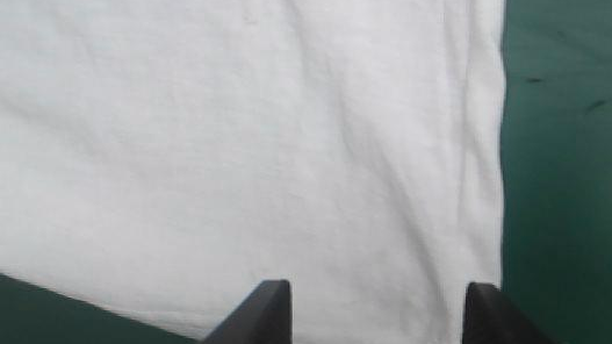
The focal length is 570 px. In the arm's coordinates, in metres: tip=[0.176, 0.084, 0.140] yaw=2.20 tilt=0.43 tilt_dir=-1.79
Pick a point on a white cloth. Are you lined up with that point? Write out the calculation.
White cloth: pixel (244, 102)
Spot straight below the gripper: (429, 267)
Offset right in the image ~ -0.067 m
Offset up in the image ~ 0.051 m
Image right, in the arm's axes = (cos(yaw), sin(yaw)) = (cos(2.20), sin(2.20)) = (-0.589, 0.808)
Image up, in the arm's axes = (-sin(yaw), cos(yaw)) = (-0.808, -0.589)
Move = offset right * image right + offset up * image up = -0.067 * (-0.589, 0.808) + 0.051 * (-0.808, -0.589) = (-0.002, -0.084) m
Goal = tip + move = (0.176, 0.084) + (-0.002, -0.084) = (0.174, 0.000) m
Distance to move = sqrt((-0.002)**2 + (-0.084)**2) = 0.084 m
Lined up (within 0.02 m)? 0.084 >= 0.02, so no
